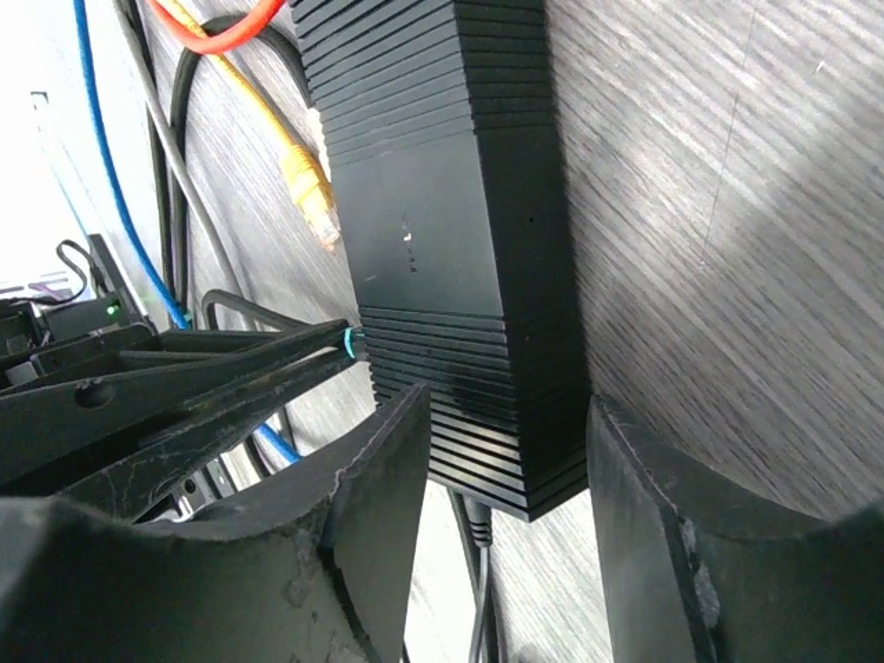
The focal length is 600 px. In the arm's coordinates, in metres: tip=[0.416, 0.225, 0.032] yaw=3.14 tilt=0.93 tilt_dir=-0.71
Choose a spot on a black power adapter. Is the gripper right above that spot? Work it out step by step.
Black power adapter: at (427, 68)
Going straight down, the gripper lands at: (502, 401)
Gap right in the picture ~ -0.012 m
Gap up in the picture ~ 0.076 m
Picture right, in the arm's axes = (cos(yaw), sin(yaw)) = (cos(3.14), sin(3.14)) = (-1.000, 0.002)
Picture up, in the arm's axes = (-sin(yaw), cos(yaw)) = (-0.002, -1.000)
Move = gap right * picture right + gap up * picture up = -0.012 * (-1.000, 0.002) + 0.076 * (-0.002, -1.000) = (0.012, -0.076) m
New position = tip + move = (0.416, 0.225) + (0.012, -0.076) = (0.428, 0.149) m
Length of the move = sqrt(0.012**2 + (-0.076)**2) = 0.077 m
Lined up (within 0.02 m)? 0.077 >= 0.02, so no
